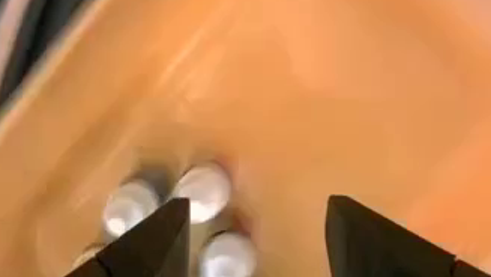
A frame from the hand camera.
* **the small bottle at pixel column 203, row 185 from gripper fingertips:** 7 centimetres.
